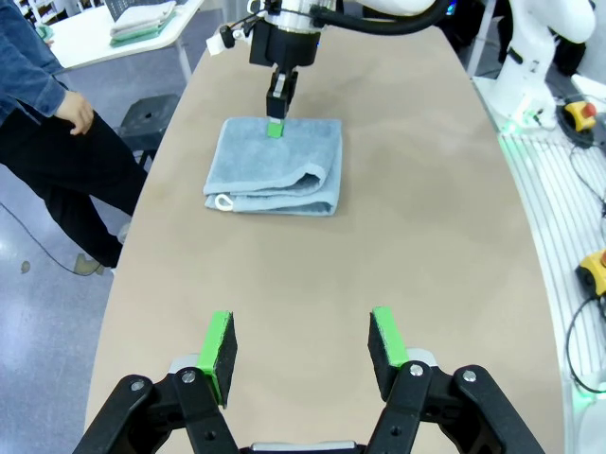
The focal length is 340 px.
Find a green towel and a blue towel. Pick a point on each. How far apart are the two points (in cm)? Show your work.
Green towel: at (152, 32), depth ≈ 80.8 cm
Blue towel: at (261, 174), depth ≈ 49.5 cm
Gap in the image plane ≈ 61.8 cm
Depth gap = 80.8 − 49.5 = 31.3 cm
Distance = √(gap in the image plane² + depth gap²) = √(61.8² + 31.3²) = 69.3 cm
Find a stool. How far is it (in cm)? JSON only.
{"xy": [142, 130], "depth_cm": 128.0}
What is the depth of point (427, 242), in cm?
43.4
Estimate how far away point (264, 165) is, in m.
0.504
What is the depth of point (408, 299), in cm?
39.6
